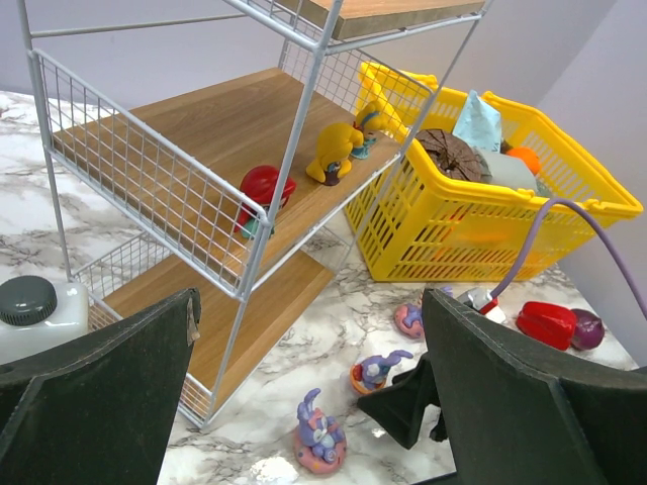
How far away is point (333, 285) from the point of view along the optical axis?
626 mm

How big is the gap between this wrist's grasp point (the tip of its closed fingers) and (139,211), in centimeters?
18.6

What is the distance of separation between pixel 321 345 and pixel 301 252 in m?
0.158

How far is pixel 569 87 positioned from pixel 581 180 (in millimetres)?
350

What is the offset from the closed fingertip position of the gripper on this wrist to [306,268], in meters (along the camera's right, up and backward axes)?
(-0.024, -0.014, -0.465)

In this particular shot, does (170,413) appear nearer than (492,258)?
Yes

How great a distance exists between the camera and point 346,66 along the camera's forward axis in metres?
0.805

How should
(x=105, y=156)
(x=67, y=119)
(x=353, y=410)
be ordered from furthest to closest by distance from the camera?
(x=67, y=119) > (x=353, y=410) > (x=105, y=156)

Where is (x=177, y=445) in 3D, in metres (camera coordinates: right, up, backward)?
(-0.153, -0.204, -0.404)

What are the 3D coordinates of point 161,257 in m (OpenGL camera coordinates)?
(-0.227, -0.014, -0.543)

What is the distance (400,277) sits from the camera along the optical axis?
66.3 cm

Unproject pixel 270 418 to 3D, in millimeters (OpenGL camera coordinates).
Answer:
(-64, -198, -455)

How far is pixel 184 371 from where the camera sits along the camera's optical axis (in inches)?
5.30

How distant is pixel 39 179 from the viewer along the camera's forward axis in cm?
56.8

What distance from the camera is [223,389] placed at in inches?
17.47

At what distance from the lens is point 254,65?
75.5 centimetres

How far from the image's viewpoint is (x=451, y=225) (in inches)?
22.05

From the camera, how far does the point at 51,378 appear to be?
7.0cm

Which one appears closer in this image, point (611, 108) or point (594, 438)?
point (594, 438)

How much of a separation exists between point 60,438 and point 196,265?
206 mm

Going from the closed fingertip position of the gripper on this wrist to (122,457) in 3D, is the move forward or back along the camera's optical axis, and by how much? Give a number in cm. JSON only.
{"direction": "back", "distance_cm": 5.5}

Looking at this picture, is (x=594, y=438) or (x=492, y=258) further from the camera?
(x=492, y=258)

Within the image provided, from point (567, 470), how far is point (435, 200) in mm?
463

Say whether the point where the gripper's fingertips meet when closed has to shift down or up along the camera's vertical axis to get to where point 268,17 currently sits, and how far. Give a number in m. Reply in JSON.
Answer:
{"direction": "up", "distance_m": 0.112}

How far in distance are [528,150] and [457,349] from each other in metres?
0.810

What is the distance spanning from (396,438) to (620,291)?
0.694 meters

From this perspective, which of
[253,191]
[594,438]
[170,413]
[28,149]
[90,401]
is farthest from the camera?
[28,149]
